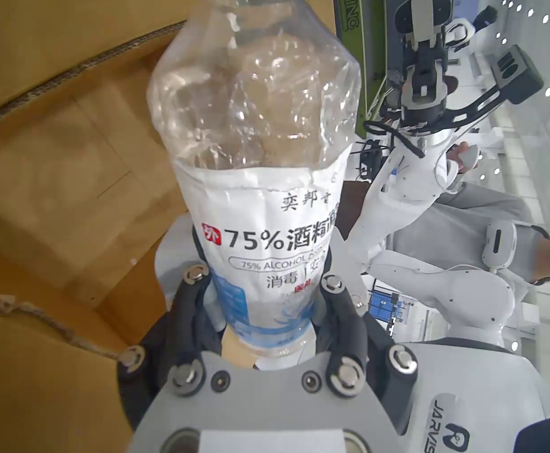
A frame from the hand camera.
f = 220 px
How much extra depth does the point at (366, 218) have over the point at (320, 261)? Answer in a sentence.
The point at (366, 218) sits 0.415 metres further back.
How much extra depth does the point at (130, 121) have over the point at (324, 113)? Answer in a sentence.
The point at (130, 121) sits 0.227 metres further back.
How much extra depth does the point at (96, 215) have over the point at (74, 352)? Answer in a sentence.
The point at (96, 215) sits 0.127 metres further back.
What's the distance to the point at (409, 267) from the camera position? Answer in a sentence.
It's about 0.523 metres away.
